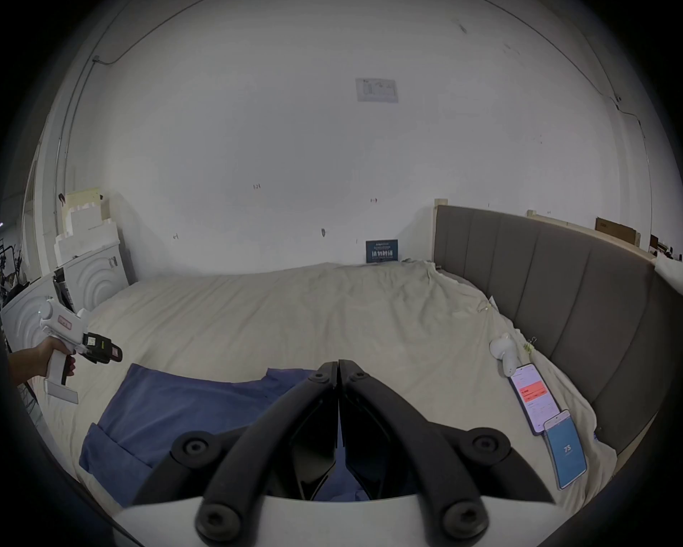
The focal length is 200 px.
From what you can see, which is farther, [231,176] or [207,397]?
[231,176]

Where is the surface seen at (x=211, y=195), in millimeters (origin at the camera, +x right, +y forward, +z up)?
(-745, 961, 444)

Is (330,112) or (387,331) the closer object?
(387,331)

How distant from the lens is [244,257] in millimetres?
1086

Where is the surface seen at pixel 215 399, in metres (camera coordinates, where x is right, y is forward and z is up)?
(-0.251, 0.305, -0.251)

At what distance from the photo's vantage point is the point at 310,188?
3.210 feet

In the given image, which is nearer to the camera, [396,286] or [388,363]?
[388,363]

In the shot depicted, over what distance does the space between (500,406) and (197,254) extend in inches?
58.93

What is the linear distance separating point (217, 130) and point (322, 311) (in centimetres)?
114.7

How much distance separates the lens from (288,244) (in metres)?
1.07

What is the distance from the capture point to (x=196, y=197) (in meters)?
0.96

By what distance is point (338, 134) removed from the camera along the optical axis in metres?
0.88

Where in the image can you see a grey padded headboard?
[556,288]

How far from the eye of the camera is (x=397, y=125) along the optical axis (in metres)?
0.86

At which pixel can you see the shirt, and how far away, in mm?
(190,401), 286 mm

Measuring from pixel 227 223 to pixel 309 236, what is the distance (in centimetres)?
48.4

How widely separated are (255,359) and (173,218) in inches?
46.49

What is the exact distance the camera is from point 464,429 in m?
0.23

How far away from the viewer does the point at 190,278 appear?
101.8 cm
